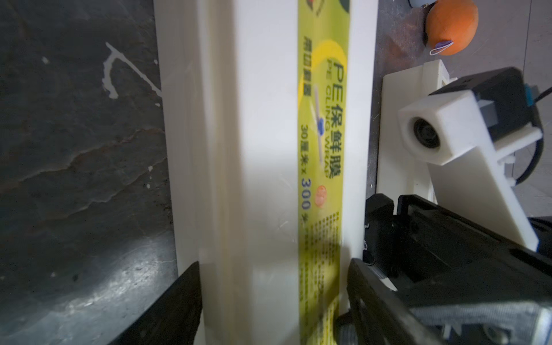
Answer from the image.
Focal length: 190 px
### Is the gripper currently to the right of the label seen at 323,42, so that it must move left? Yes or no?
No

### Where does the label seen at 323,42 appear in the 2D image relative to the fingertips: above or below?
Above

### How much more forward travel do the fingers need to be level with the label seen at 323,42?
1.6 centimeters

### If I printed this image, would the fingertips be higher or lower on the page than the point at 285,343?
Higher

